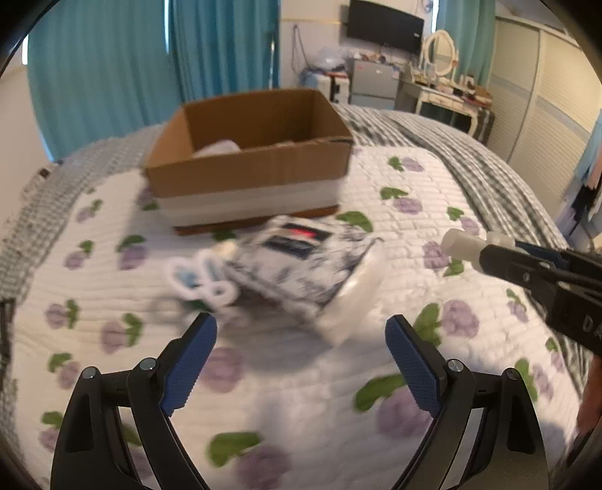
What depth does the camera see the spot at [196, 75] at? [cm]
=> The camera is 144.5 cm from the spot at [196, 75].
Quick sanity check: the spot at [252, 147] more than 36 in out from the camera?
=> no
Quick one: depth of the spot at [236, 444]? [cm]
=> It's about 13.4 cm away.
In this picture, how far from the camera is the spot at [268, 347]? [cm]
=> Somewhere near 19.2 cm.
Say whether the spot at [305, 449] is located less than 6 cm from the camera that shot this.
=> no
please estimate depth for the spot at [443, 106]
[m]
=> 1.420 m, roughly.
